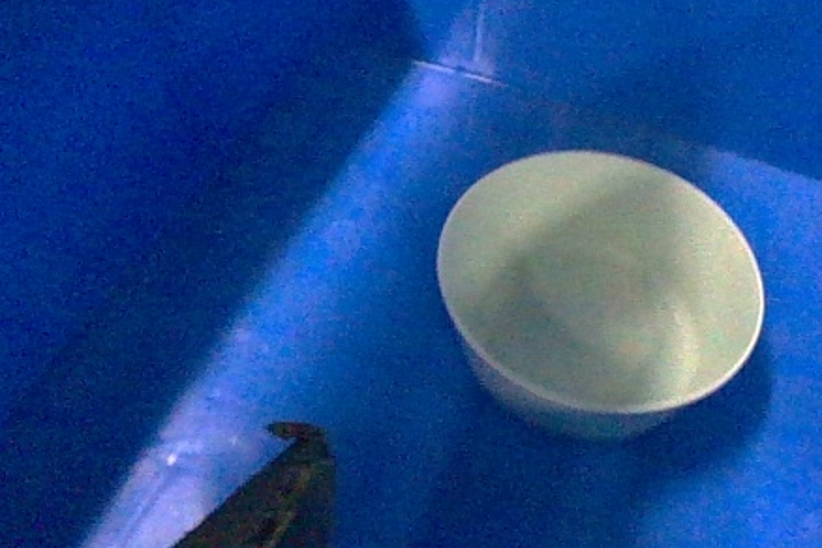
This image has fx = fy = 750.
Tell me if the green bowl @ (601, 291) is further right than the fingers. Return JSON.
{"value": true}
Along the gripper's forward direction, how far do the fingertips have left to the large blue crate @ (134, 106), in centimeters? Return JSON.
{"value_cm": 19.2}
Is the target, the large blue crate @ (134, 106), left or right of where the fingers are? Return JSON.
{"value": "left"}
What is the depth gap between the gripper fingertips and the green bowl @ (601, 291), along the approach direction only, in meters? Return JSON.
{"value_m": 0.200}
